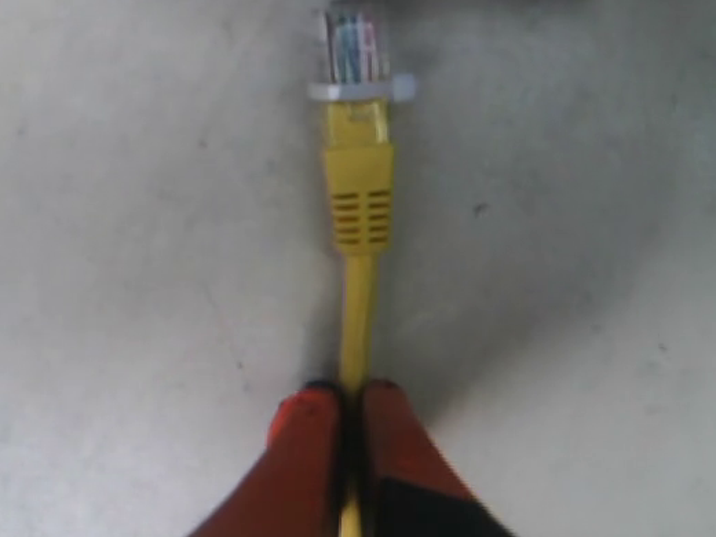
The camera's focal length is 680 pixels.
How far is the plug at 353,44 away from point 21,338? 7.5 centimetres
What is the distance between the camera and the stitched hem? I don't see any stitched hem in this image.
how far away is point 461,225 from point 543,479 5.3 centimetres
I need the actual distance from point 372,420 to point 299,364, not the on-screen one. 2.8 centimetres
